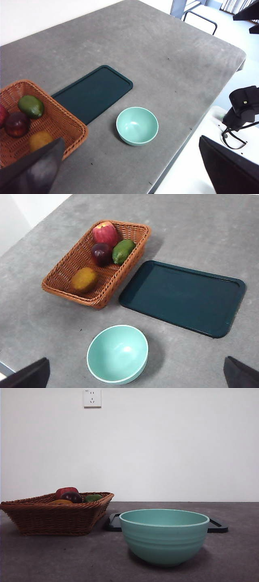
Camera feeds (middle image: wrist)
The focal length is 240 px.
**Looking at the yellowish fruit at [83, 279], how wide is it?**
2.7 in.

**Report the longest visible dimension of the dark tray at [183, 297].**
10.7 in.

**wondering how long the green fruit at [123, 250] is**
3.1 in.

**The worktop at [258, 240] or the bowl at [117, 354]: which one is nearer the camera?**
The bowl.

